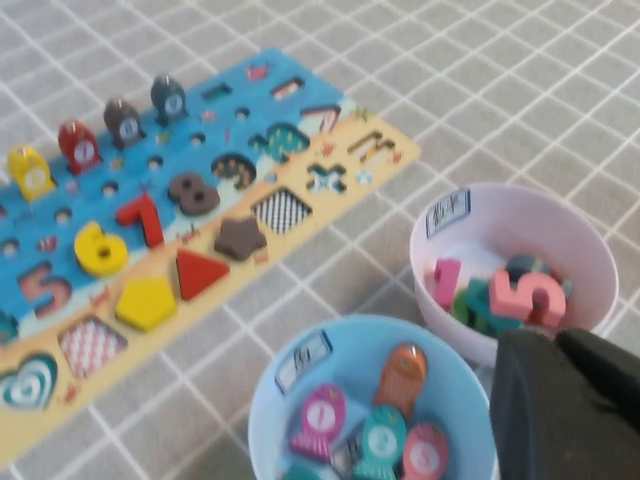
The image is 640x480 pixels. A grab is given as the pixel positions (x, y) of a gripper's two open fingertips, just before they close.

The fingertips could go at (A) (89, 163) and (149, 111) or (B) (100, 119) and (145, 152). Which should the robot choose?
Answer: B

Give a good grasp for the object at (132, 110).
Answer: [[97, 116], [155, 152]]

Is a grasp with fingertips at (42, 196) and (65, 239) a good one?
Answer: No

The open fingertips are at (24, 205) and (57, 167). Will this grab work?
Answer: Yes

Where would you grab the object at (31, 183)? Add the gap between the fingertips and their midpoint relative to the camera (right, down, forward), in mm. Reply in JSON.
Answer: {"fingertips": [[12, 200], [62, 170]], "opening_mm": 39, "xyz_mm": [-194, -42, 420]}

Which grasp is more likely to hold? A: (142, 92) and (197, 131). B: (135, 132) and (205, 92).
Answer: A

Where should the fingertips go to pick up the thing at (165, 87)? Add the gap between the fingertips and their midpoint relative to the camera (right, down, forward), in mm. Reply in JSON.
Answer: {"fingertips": [[142, 96], [197, 126]], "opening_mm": 59, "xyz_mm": [-120, -106, 481]}

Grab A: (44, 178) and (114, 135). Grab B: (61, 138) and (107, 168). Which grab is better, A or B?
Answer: B

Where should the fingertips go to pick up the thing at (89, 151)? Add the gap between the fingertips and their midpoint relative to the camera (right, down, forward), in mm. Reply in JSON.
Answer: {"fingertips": [[66, 172], [108, 144]], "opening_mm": 37, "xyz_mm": [-168, -63, 438]}

